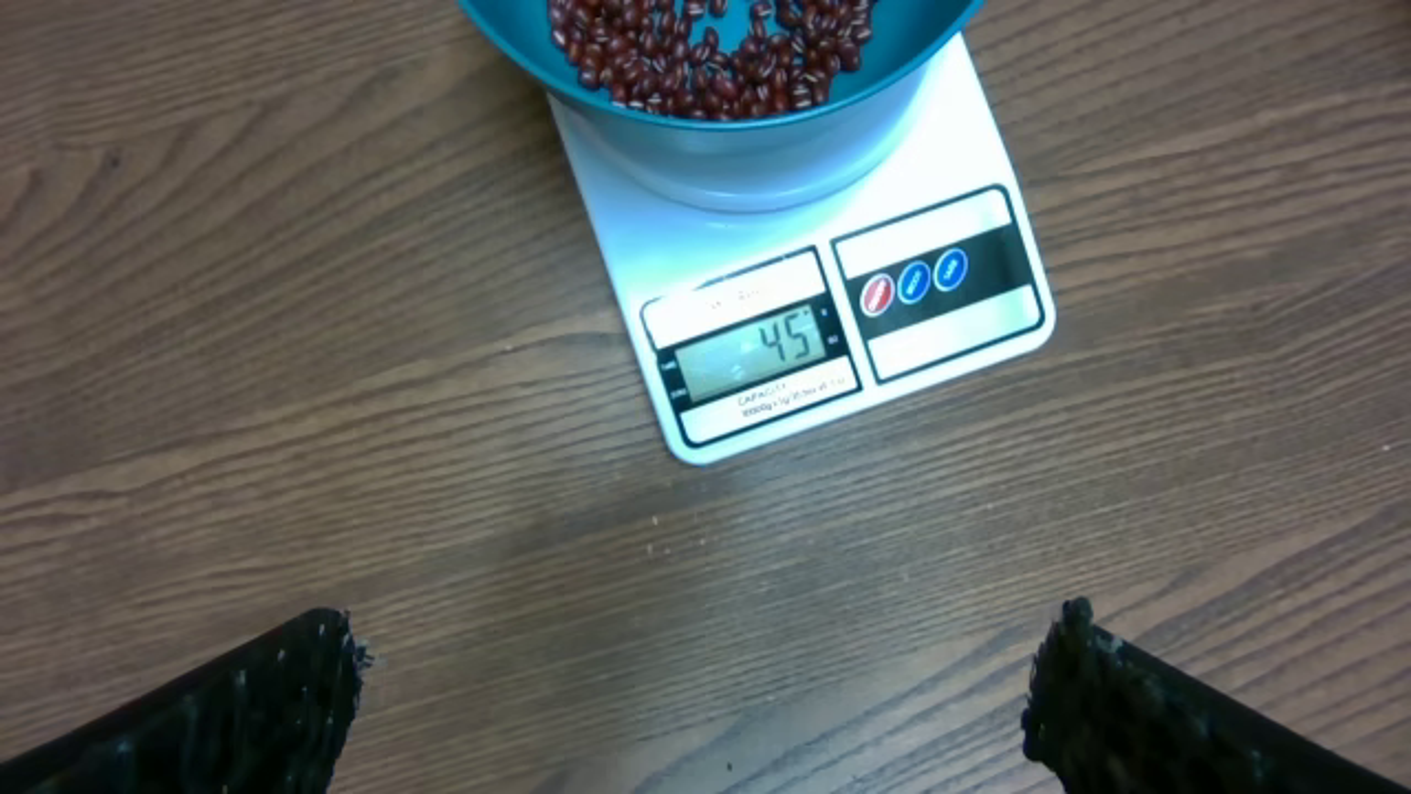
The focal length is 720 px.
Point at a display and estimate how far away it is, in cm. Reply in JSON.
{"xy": [772, 345], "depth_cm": 26.0}
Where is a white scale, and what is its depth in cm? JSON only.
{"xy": [810, 309], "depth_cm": 26.0}
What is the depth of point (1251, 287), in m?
0.281
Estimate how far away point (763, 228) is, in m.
0.257
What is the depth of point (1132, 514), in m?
0.276
